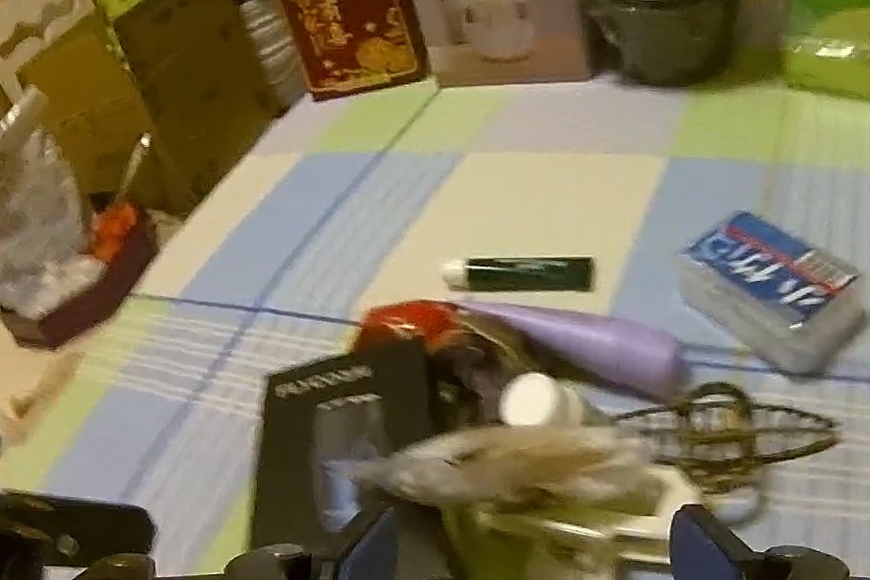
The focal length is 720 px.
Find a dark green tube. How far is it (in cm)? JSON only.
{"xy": [525, 274], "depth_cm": 37.7}
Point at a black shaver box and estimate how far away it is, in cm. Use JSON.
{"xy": [344, 451], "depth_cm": 26.6}
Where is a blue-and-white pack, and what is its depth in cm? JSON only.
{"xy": [774, 289], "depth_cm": 30.7}
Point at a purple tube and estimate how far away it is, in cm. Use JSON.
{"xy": [592, 341], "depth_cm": 31.5}
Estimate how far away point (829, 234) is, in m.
0.368
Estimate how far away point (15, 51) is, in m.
1.008
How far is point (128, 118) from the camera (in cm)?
96.0
